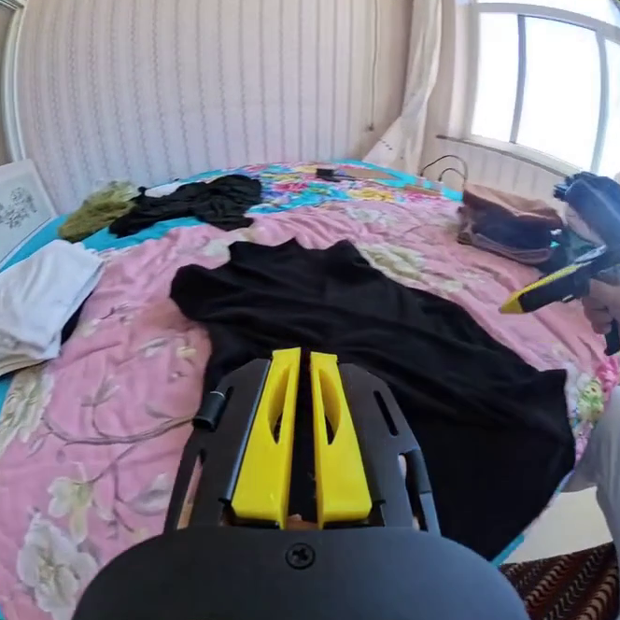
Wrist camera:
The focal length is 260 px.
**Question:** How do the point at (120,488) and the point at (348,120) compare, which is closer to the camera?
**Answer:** The nearer one is the point at (120,488).

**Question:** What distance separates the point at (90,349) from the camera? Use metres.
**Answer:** It's roughly 0.32 metres from the lens.

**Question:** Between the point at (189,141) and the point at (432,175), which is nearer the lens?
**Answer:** The point at (189,141), it seems.

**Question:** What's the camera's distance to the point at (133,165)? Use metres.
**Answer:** 1.36 metres or so.

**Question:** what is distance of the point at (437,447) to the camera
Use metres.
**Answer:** About 0.22 metres.

